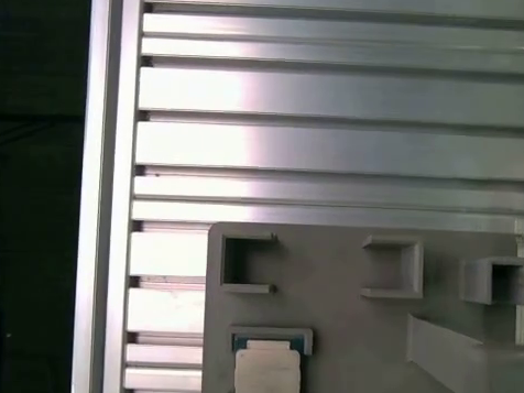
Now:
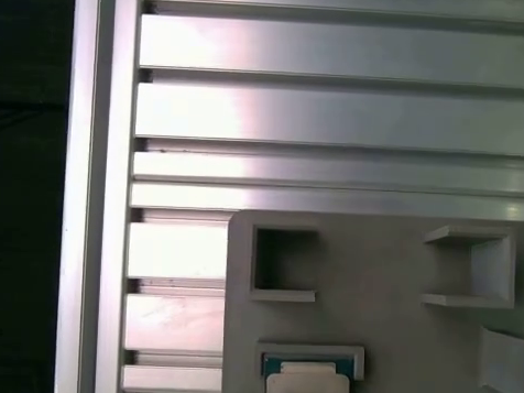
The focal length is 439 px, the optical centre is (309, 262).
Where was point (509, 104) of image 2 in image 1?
[434, 135]
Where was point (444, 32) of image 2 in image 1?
[381, 78]
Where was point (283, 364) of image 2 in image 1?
[249, 342]
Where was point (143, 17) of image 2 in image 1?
[142, 69]
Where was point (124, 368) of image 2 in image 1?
[127, 346]
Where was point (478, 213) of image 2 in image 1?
[408, 223]
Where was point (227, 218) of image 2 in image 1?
[207, 228]
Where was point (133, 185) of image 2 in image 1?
[134, 202]
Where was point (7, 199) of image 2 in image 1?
[22, 204]
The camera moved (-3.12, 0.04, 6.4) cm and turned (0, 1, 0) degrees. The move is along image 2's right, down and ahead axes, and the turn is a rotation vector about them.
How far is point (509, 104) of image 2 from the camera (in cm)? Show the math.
Same point in image 1: (434, 135)
Lens distortion: small
Corrected for the turn = (434, 135) rotated by (0, -1, 0) degrees = (426, 136)
Shift in x = 426 - 509 = -83 px
Pixels from centre = 426 - 309 = 117 px
Depth = (focal length × move right - pixels from centre × move ahead) / shift = (439 × (-3.12) - 117 × 6.4) / (-83) = (-1369.68 - 748.8) / (-83) = -2118.48 / (-83) = 25.5 cm
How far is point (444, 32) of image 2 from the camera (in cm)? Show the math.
Same point in image 1: (381, 78)
Lens distortion: small
Corrected for the turn = (381, 78) rotated by (0, -1, 0) degrees = (373, 78)
Shift in x = 373 - 444 = -71 px
Pixels from centre = 373 - 309 = 64 px
Depth = (focal length × move right - pixels from centre × move ahead) / shift = (439 × (-3.12) - 64 × 6.4) / (-71) = (-1369.68 - 409.6) / (-71) = -1779.28 / (-71) = 25.1 cm
